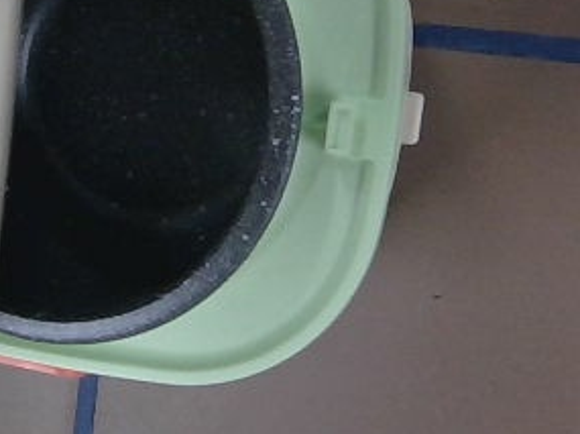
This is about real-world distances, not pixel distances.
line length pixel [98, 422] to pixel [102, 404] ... 1.0 centimeters
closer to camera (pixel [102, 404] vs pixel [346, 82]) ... Pixel [346, 82]
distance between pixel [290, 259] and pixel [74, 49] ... 15.3 centimeters
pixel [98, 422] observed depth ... 46.2 centimeters
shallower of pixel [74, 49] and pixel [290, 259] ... Pixel [290, 259]
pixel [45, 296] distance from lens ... 28.8 centimeters
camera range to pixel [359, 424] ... 43.9 centimeters
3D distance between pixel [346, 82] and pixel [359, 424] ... 22.5 centimeters
